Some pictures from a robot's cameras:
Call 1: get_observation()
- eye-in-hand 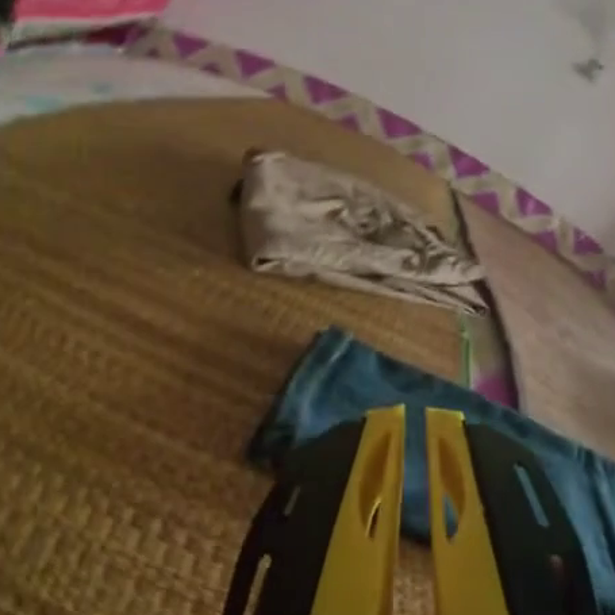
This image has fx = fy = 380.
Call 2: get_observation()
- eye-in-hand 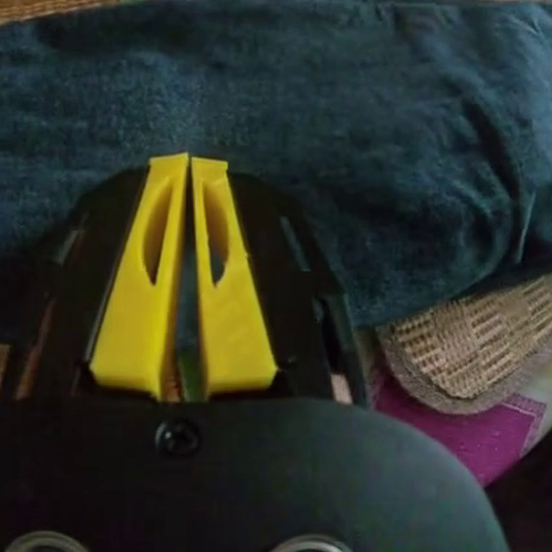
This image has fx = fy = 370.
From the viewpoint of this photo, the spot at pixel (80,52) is 0.161 meters away.
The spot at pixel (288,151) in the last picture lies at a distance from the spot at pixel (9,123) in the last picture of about 0.155 meters.
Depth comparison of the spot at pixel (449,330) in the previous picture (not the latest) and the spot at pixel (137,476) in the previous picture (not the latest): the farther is the spot at pixel (449,330) in the previous picture (not the latest).
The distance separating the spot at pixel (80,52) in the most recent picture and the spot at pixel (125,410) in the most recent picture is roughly 0.199 meters.
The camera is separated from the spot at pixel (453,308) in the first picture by 0.566 meters.
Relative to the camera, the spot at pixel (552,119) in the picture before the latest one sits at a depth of 1.484 meters.
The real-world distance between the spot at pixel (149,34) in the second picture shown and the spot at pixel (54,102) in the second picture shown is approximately 0.072 meters.
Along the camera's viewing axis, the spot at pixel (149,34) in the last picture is 0.174 meters out.
